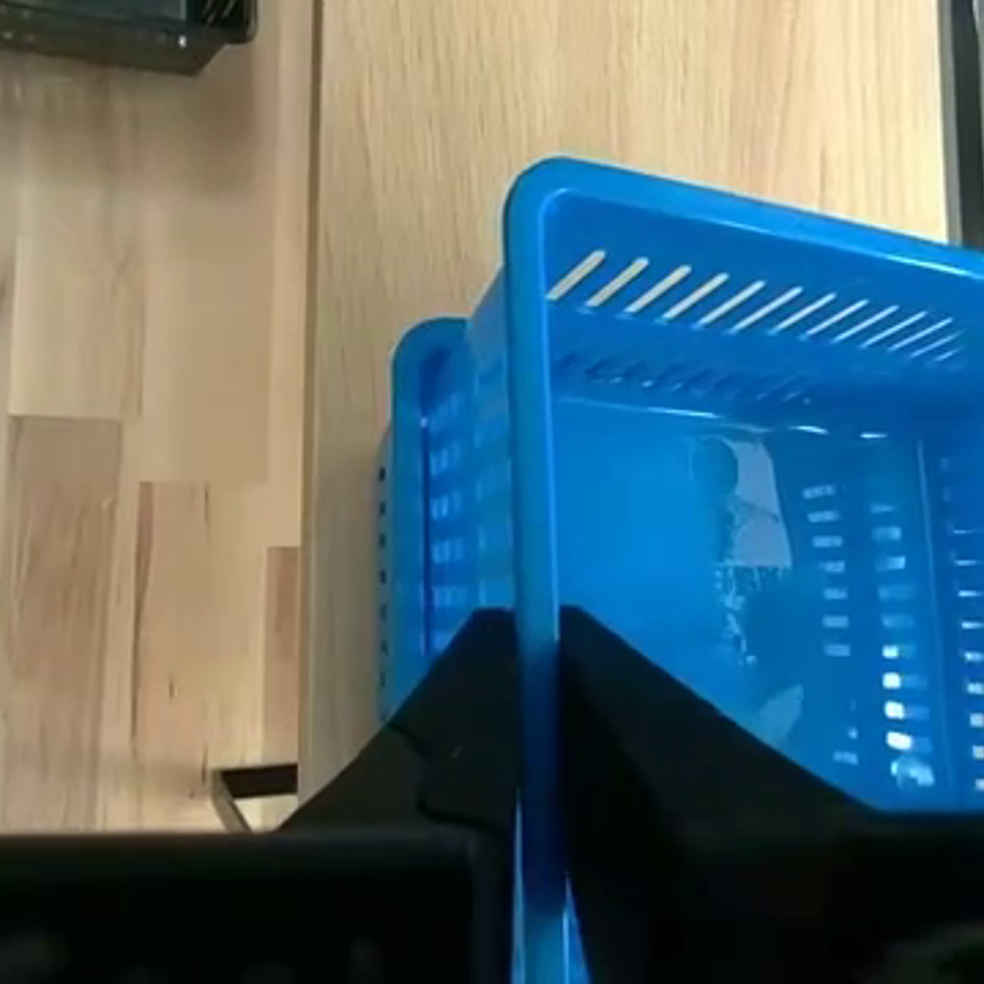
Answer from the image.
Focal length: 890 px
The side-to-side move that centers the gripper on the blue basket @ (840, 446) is 8 centimetres to the right.
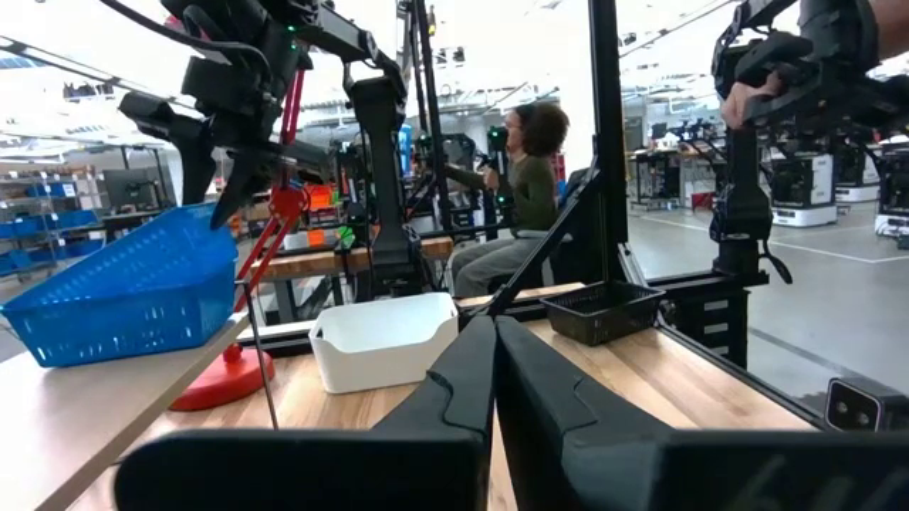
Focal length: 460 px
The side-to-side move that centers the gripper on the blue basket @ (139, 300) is 27 centimetres to the left.
